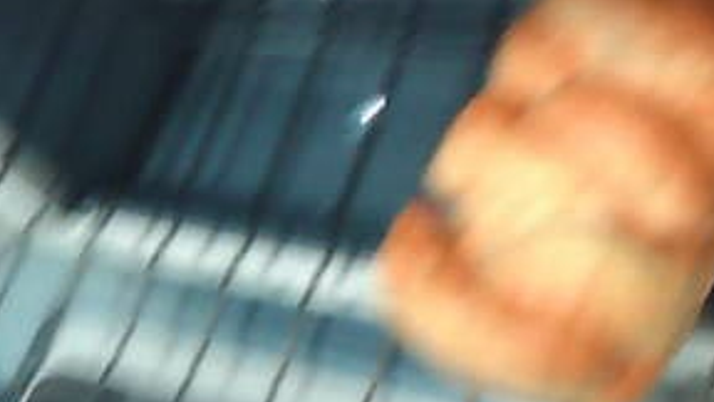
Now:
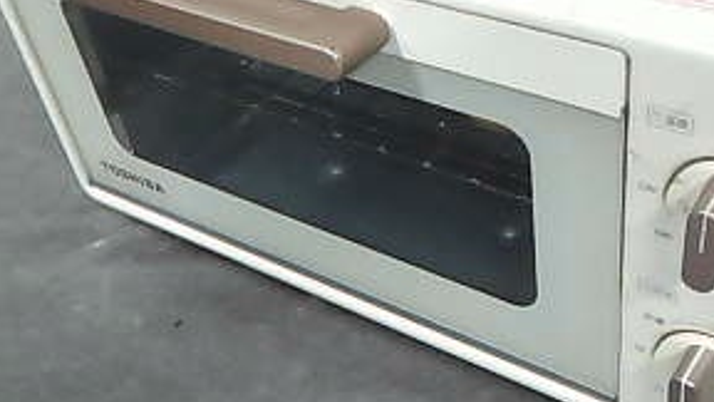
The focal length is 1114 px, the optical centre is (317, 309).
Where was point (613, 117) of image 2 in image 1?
out of view
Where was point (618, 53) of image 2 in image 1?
out of view
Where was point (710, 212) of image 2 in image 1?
out of view
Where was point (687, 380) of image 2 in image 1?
out of view
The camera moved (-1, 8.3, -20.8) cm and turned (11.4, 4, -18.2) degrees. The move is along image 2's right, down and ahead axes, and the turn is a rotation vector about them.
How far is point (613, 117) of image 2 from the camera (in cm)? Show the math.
In image 1: out of view, so can't triangulate
Depth by eye ≈ 32.4 cm
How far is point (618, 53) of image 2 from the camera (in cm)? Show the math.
In image 1: out of view, so can't triangulate
Depth by eye ≈ 30.8 cm
